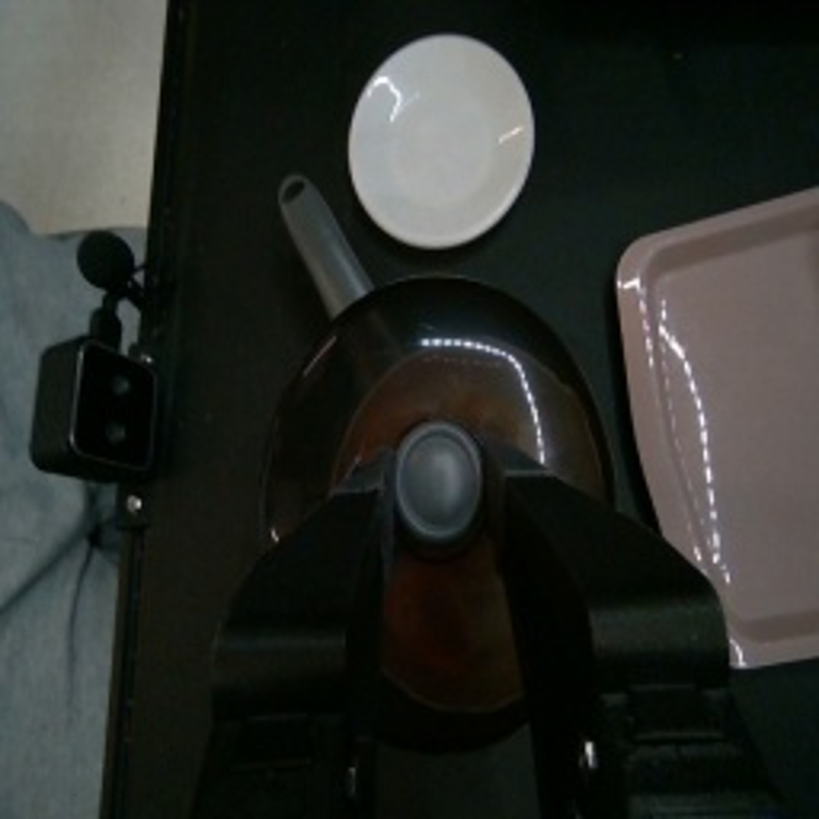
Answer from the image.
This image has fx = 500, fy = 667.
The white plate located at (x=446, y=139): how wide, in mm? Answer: 105 mm
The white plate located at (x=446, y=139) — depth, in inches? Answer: 11.4 in
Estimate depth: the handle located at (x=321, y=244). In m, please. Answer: 0.249 m
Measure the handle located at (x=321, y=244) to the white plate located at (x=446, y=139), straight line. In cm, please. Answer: 9.4 cm
